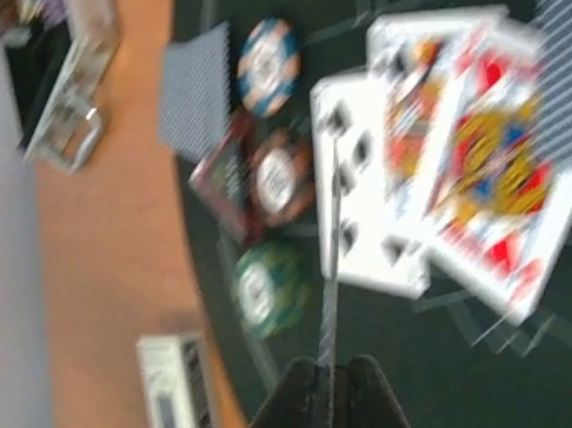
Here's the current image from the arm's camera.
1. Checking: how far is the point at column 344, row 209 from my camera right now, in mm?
281
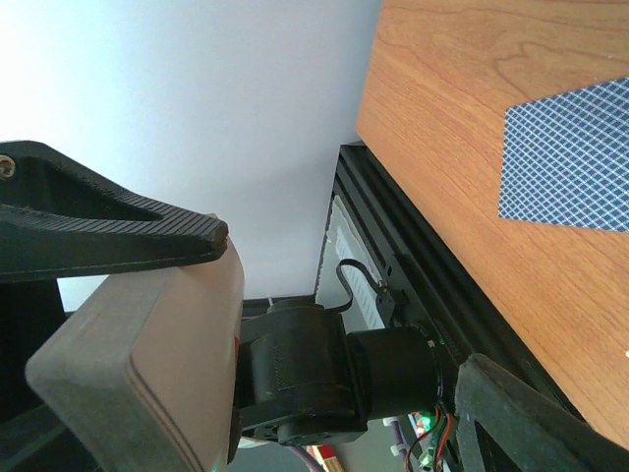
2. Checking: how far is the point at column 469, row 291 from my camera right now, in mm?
274
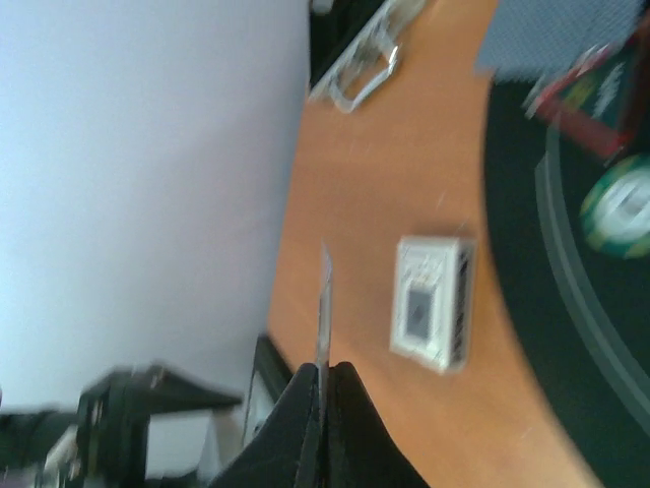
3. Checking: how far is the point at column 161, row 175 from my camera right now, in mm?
585
